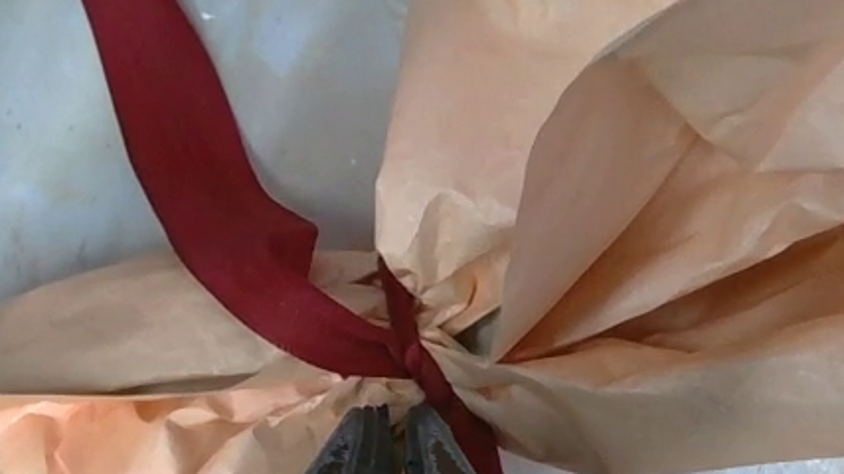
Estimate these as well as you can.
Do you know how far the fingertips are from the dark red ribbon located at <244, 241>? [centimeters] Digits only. 6.1
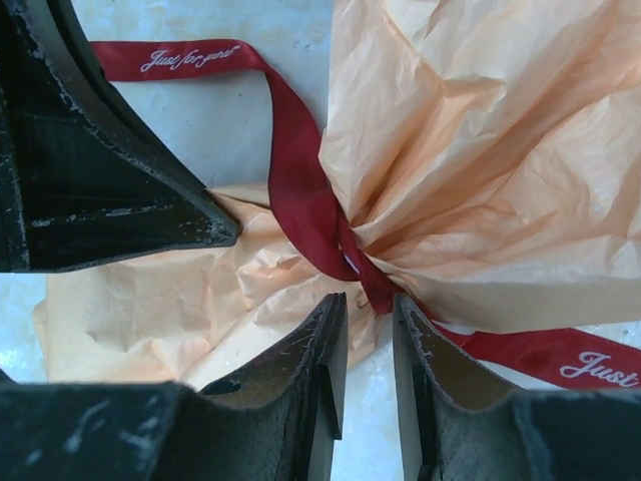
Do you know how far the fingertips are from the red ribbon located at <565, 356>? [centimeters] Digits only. 9.2
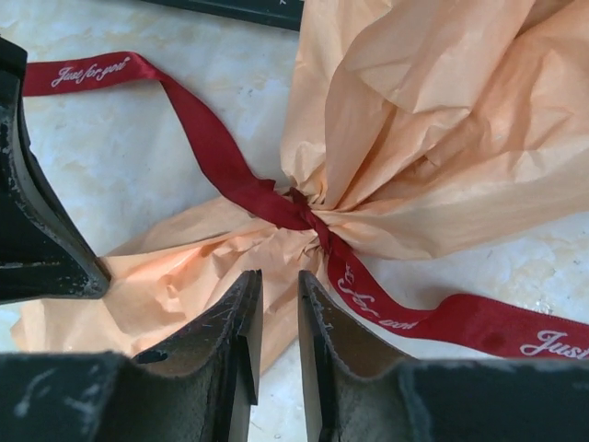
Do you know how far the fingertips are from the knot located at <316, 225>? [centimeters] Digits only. 4.3
